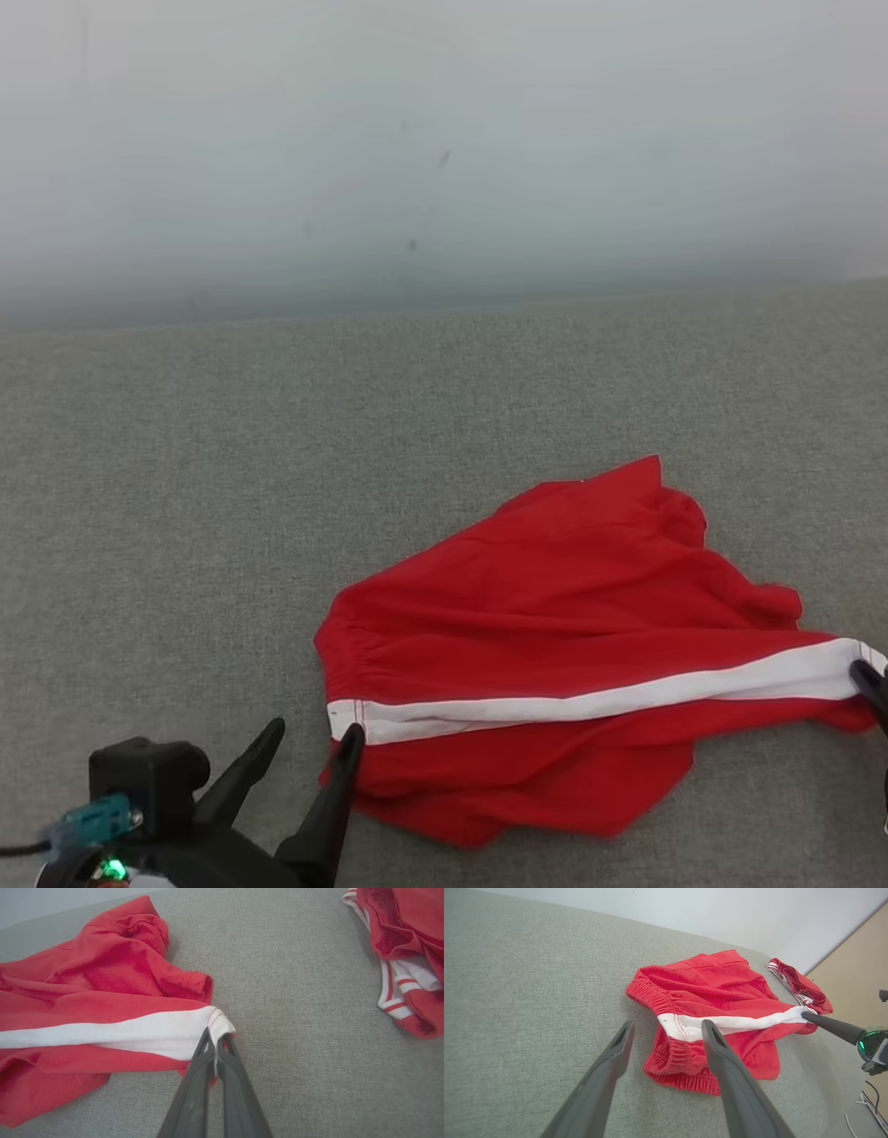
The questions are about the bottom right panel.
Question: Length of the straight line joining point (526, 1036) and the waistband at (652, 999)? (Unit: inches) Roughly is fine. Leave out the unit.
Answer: 4

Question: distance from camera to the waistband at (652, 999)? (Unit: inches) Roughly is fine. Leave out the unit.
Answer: 6

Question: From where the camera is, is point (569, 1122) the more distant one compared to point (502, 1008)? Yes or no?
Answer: no

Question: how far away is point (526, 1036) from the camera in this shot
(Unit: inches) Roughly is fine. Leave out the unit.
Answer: 5

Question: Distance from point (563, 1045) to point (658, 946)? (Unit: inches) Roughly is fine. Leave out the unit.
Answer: 8

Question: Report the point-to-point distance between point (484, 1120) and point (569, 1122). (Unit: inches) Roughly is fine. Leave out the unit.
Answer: 4

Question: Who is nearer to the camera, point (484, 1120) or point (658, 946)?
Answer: point (484, 1120)

